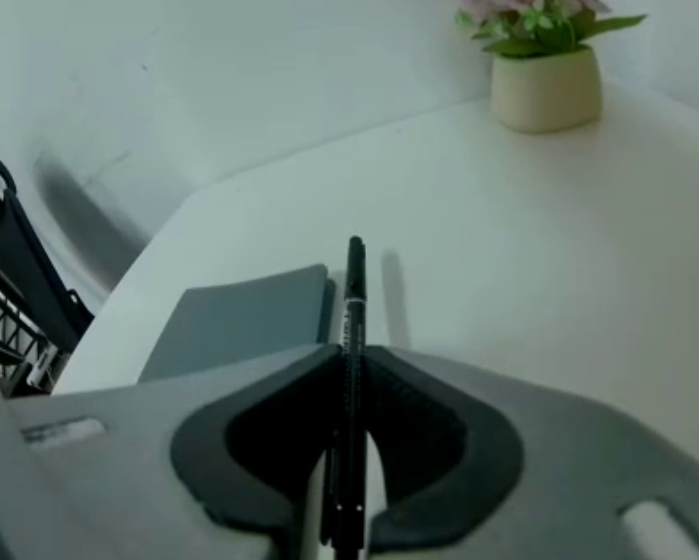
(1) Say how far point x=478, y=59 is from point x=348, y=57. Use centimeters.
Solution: 19.3 centimeters.
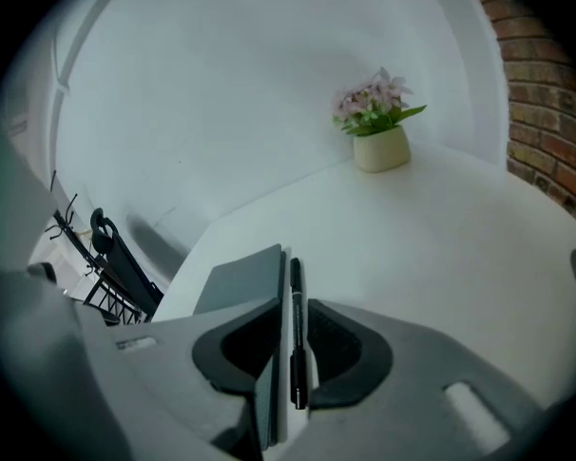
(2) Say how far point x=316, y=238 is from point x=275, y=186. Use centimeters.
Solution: 31.2 centimeters.
